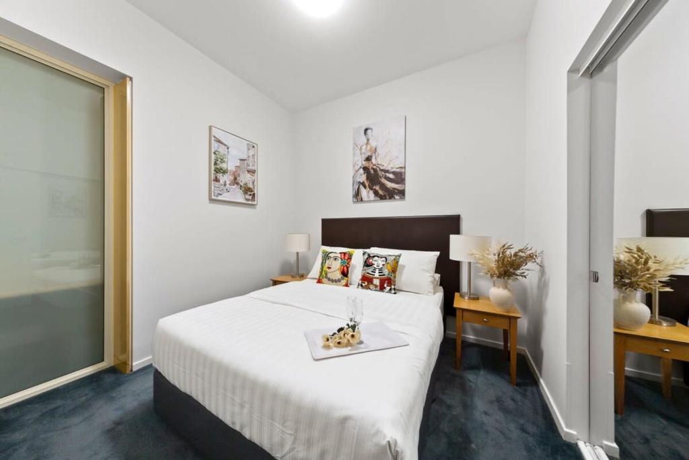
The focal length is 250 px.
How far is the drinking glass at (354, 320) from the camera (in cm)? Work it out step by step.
Opposite edges: (355, 296), (356, 344)
Physical size: about 24.8 cm
Apparent size = sqrt((356 - 355)^2 + (344 - 296)^2) = 48 px
Depth = focal length * physical size / apparent size = 250 * 24.8 / 48 = 129.2 cm
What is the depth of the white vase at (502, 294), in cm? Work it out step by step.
Opposite edges: (501, 278), (501, 309)
Physical size: about 24.3 cm
Apparent size = 309 - 278 = 31 px
Depth = focal length * physical size / apparent size = 250 * 24.3 / 31 = 196.0 cm
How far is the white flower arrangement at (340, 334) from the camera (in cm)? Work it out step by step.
Opposite edges: (322, 340), (360, 332)
Physical size: about 18.6 cm
Apparent size = sqrt((360 - 322)^2 + (340 - 332)^2) = 39 px
Depth = focal length * physical size / apparent size = 250 * 18.6 / 39 = 119.2 cm
